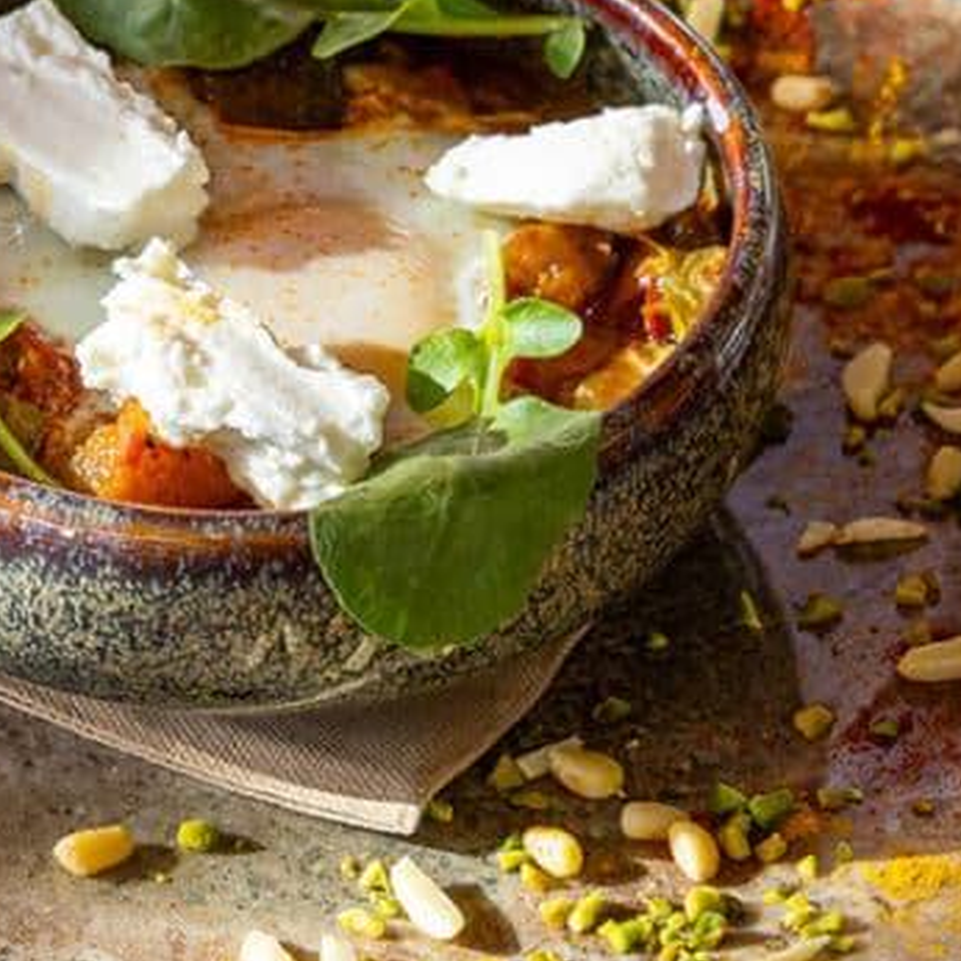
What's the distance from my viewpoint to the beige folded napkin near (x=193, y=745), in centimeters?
The depth is 52.8 centimeters.
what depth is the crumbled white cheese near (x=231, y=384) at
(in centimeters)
Around 49.8 centimeters.
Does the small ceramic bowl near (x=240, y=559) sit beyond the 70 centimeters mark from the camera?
no
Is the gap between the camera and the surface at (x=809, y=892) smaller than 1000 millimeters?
yes
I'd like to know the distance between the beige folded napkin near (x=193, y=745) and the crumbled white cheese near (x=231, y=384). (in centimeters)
Just about 5.4 centimeters.
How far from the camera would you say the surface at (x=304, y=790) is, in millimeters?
Its depth is about 520 millimeters.
